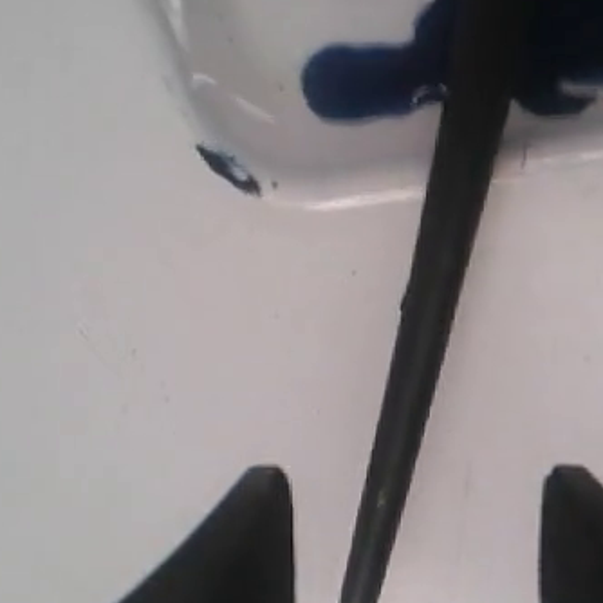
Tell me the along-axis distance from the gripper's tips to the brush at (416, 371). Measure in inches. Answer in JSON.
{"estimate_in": 3.6}
